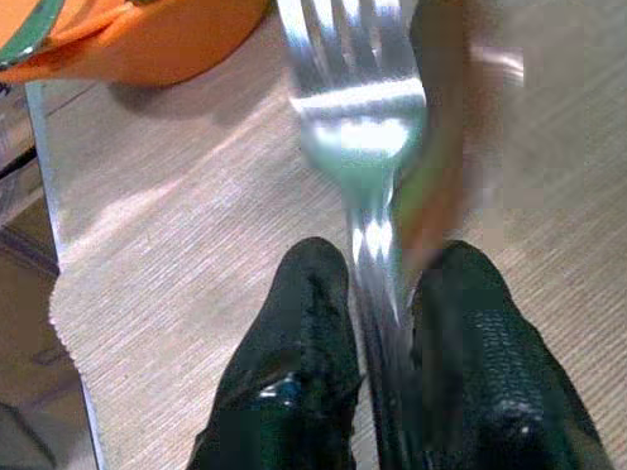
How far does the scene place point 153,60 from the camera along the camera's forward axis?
0.655 feet

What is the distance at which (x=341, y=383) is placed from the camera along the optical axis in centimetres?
6.9

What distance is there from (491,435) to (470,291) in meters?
0.024

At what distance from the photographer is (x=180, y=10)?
0.171 metres

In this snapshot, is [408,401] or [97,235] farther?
[97,235]

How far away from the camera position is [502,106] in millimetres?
148

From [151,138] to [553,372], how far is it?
0.198 m

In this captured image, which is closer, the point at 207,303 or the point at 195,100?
the point at 207,303

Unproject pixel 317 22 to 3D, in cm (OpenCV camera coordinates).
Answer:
(0.1, -4.6, 11.0)

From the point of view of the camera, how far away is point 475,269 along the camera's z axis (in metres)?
0.084

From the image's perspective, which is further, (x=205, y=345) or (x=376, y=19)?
(x=205, y=345)

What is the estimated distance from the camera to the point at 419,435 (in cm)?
7.5

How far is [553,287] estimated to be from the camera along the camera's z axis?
0.119 meters

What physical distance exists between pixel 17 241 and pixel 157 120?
1.522 ft

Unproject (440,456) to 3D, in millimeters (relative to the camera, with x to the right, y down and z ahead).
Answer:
(16, 29, 65)

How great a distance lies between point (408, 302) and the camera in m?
0.088

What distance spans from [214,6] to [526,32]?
0.356 ft

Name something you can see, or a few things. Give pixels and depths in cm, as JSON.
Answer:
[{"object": "fork", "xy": [349, 90], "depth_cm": 11.0}]
